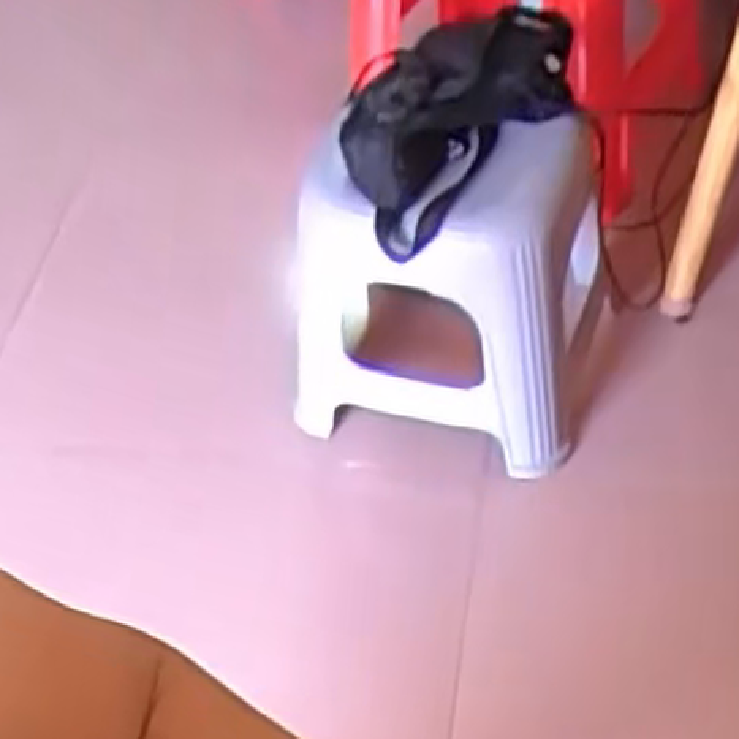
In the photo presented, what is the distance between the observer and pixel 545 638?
4.664 ft

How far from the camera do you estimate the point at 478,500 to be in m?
1.369

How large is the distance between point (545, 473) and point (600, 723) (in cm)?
30.8

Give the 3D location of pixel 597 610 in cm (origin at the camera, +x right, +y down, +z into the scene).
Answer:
(25.8, 27.2, 140.1)

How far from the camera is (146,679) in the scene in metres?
0.357

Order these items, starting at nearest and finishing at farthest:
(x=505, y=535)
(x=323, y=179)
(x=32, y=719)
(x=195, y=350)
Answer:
(x=32, y=719) < (x=323, y=179) < (x=505, y=535) < (x=195, y=350)

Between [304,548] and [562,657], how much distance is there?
32.5 cm

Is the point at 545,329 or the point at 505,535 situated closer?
the point at 545,329

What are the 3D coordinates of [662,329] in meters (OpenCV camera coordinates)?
(0.340, -0.046, 1.456)

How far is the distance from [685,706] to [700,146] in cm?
63.0

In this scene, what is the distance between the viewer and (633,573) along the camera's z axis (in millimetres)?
1387

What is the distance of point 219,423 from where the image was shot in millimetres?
1503

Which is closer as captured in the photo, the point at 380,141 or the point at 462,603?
the point at 380,141

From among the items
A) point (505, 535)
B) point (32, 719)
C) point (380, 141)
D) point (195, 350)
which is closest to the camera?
point (32, 719)

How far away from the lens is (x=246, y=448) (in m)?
1.463

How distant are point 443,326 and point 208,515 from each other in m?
0.447

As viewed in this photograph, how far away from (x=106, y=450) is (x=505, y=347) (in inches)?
24.76

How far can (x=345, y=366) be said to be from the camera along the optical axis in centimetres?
133.8

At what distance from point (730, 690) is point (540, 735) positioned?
22.6cm

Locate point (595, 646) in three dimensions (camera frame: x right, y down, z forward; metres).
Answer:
(0.257, 0.315, 1.406)

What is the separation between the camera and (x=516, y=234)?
110.2 centimetres

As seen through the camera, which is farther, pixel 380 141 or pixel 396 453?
pixel 396 453

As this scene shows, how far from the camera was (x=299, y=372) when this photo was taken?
136.7cm
